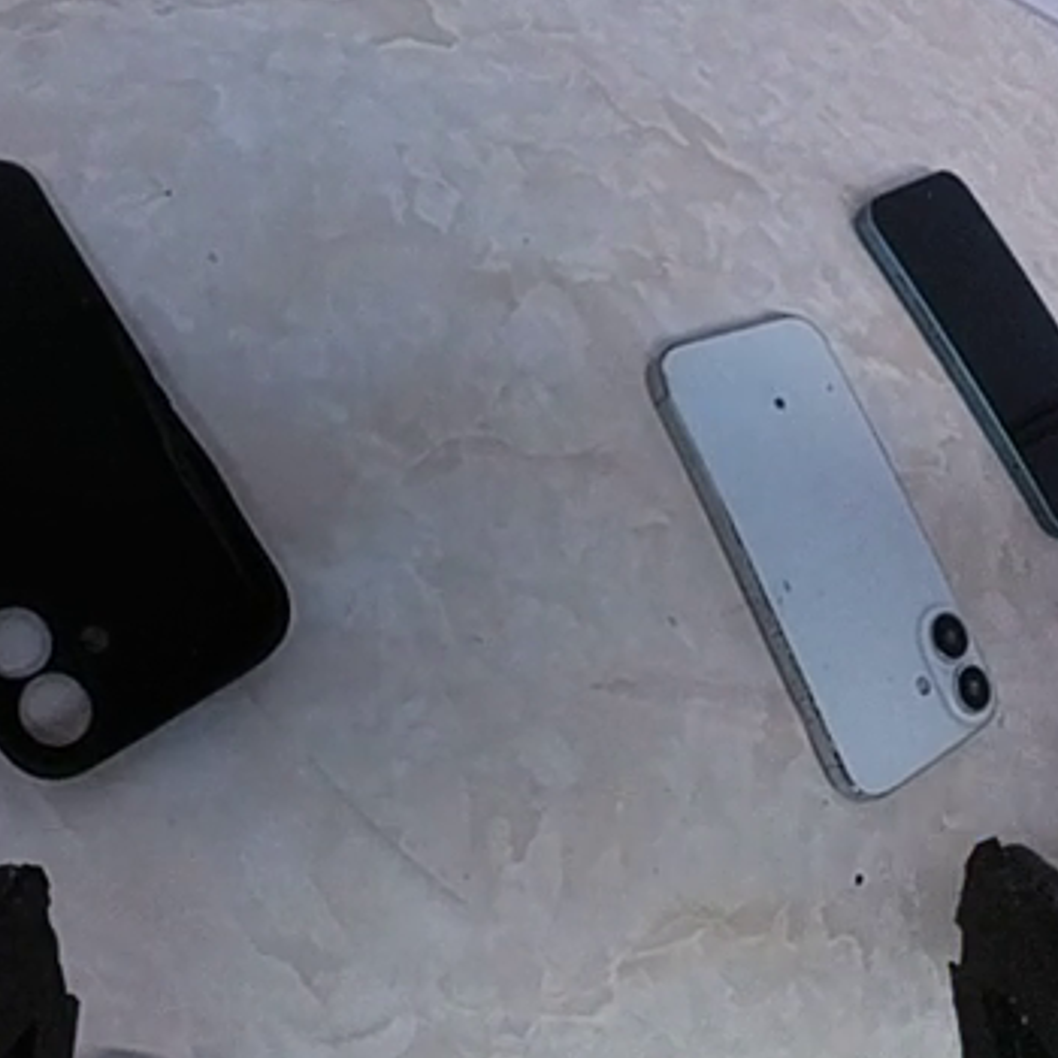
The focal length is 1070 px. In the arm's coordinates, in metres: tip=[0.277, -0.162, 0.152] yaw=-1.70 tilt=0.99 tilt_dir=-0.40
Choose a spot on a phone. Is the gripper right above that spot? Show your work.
Phone: pixel (938, 249)
Going straight down, the gripper lands at: (263, 918)
Gap right in the image ≈ 0.235 m
Gap up in the image ≈ 0.227 m
Image right, in the arm's axes = (cos(yaw), sin(yaw)) = (cos(-1.70), sin(-1.70)) = (-0.129, -0.992)
Image up, in the arm's axes = (-sin(yaw), cos(yaw)) = (0.992, -0.129)
Move = gap right × image right + gap up × image up = 0.235 × (-0.129, -0.992) + 0.227 × (0.992, -0.129) = (0.195, -0.262) m
New position = tip + move = (0.277, -0.162) + (0.195, -0.262) = (0.472, -0.424) m
Distance to move = √(0.195² + (-0.262)²) = 0.327 m
Lined up (within 0.02 m)? 0.327 ≥ 0.02, so no
